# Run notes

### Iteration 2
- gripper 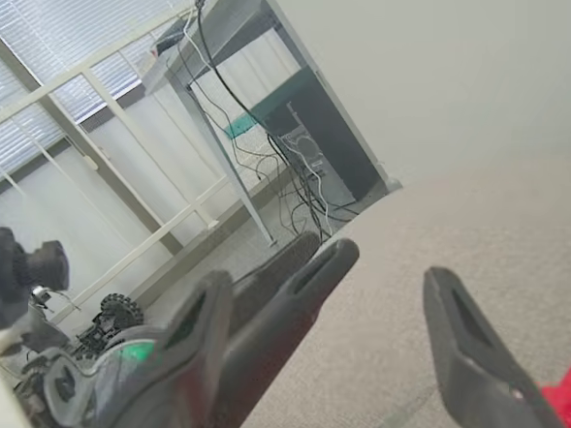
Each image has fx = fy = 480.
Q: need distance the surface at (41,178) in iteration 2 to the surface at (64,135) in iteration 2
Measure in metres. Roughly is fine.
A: Just about 0.2 m.
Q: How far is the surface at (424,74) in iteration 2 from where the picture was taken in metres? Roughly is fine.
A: Its depth is about 0.8 m.

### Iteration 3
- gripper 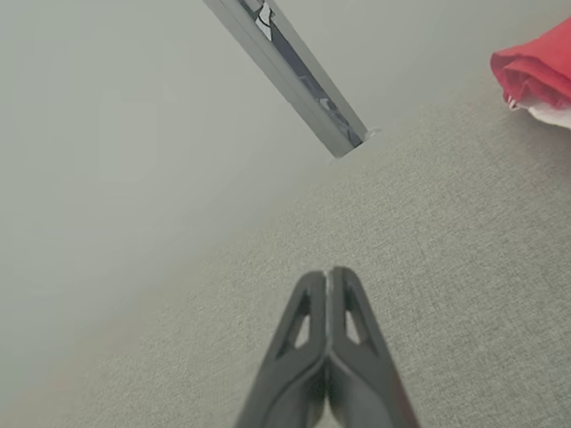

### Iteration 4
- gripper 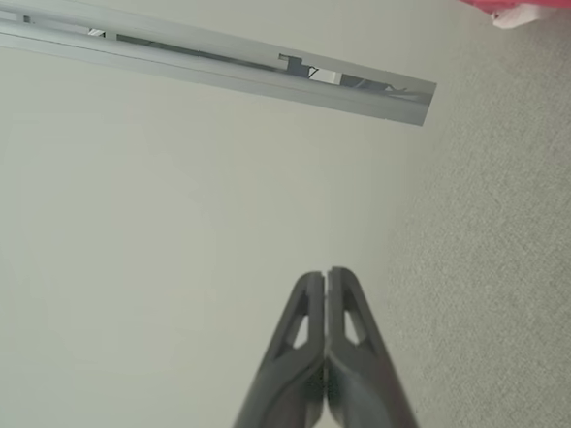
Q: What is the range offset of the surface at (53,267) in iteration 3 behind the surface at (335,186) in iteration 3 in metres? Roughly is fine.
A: Estimated 0.5 m.
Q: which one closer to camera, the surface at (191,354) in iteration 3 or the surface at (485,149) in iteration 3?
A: The surface at (485,149) in iteration 3 is the nearer one.
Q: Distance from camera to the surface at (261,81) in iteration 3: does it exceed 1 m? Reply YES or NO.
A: NO
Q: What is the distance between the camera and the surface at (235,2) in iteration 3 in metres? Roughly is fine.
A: 0.7 m, roughly.
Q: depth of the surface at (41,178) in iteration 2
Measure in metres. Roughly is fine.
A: It's roughly 2.3 m from the lens.
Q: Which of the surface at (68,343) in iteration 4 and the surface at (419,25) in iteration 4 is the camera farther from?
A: Looks like the surface at (68,343) in iteration 4.
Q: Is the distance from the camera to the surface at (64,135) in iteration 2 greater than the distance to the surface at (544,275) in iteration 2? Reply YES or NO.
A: YES
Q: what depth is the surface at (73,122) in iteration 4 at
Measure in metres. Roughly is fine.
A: 0.8 m.
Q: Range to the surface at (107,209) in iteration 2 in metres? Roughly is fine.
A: It's 2.3 m away.
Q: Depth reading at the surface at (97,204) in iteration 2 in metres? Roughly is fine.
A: It's roughly 2.3 m from the lens.
